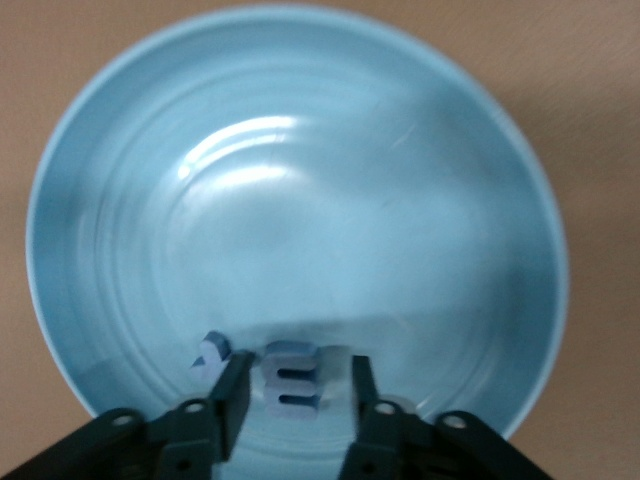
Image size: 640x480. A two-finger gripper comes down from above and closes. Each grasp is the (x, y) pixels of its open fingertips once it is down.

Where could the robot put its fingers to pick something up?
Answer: [[240, 378], [344, 381]]

